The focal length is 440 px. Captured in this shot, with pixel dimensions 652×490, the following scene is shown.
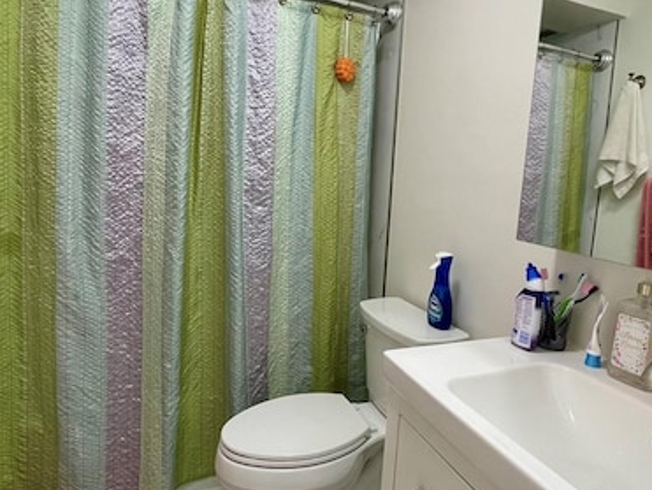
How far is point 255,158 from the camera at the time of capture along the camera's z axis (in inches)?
61.5

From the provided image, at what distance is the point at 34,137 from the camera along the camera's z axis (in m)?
1.36

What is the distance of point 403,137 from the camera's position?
1641mm

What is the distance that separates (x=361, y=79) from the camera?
65.3 inches

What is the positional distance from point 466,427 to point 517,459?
0.30 ft

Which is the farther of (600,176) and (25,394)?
(25,394)

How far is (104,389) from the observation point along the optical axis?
1509 mm

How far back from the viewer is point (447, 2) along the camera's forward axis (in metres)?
1.38

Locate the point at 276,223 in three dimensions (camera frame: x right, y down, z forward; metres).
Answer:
(-0.17, -0.08, 1.62)

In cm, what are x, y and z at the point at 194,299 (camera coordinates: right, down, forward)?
(-44, 18, 158)

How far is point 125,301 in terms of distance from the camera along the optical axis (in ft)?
4.90

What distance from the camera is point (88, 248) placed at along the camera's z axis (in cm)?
143

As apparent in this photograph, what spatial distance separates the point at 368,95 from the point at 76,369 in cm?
135

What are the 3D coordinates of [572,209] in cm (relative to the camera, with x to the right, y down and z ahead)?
(57, -8, 98)

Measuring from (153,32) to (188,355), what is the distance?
106 centimetres

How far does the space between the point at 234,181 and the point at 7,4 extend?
0.76m

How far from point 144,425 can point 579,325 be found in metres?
1.38

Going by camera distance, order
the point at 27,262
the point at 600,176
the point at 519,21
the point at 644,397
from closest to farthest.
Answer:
1. the point at 644,397
2. the point at 600,176
3. the point at 519,21
4. the point at 27,262

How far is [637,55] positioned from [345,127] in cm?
100

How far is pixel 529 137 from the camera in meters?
1.07

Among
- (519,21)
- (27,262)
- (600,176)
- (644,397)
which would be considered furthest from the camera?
(27,262)

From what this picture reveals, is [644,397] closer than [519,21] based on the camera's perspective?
Yes
